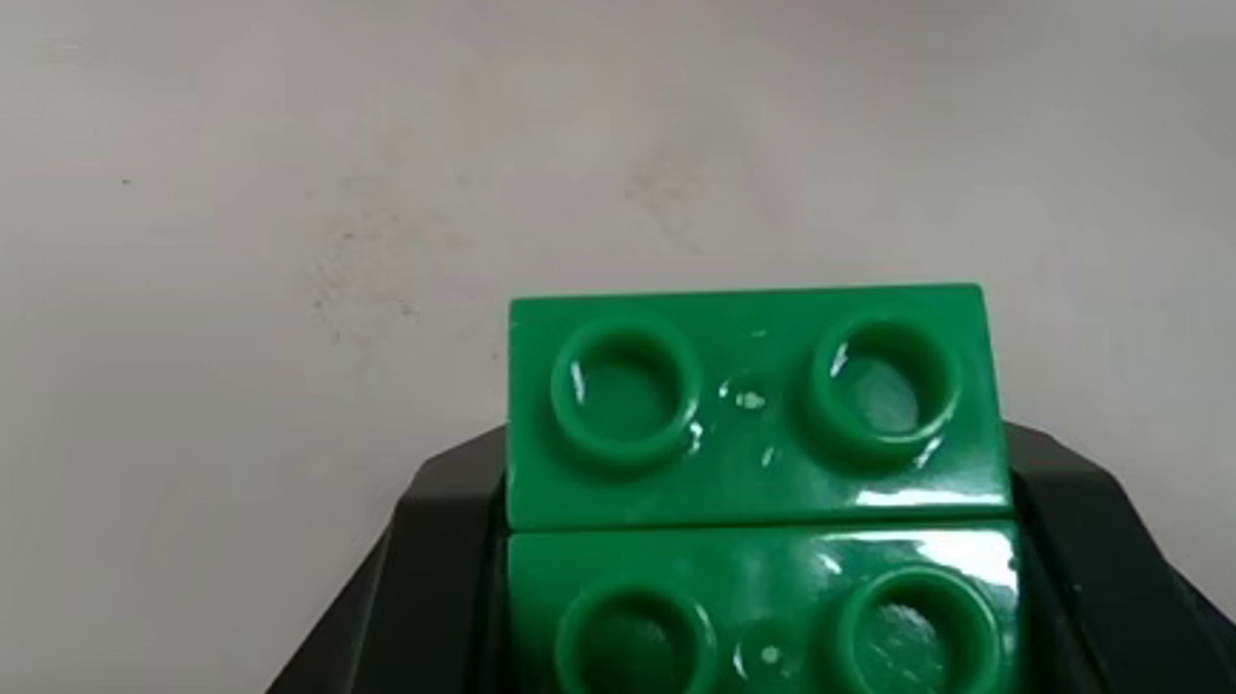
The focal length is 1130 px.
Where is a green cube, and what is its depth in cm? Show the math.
Position in the image: (692, 661)
Edge pixels: (520, 666), (1019, 653)
Size in pixels = √((1019 - 520)² + (666 - 653)²) = 499 px
Actual size ≈ 3.2 cm
Distance = focal length · actual size / size in pixels = 1130 · 3.2 / 499 = 7.2 cm
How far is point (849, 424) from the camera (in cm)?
7.4
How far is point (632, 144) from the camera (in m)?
0.122
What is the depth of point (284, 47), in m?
0.125
